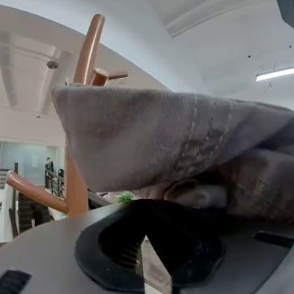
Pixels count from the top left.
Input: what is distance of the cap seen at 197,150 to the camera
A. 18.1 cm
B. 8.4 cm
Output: B
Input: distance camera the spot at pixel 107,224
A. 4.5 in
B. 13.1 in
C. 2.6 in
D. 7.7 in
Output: C
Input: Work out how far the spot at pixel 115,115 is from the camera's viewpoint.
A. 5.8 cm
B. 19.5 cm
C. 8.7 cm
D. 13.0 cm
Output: C
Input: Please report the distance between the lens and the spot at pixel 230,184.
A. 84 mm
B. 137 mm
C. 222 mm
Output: A
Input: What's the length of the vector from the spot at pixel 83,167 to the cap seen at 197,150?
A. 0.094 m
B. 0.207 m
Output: A
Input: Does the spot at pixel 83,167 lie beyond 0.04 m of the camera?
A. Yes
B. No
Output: A
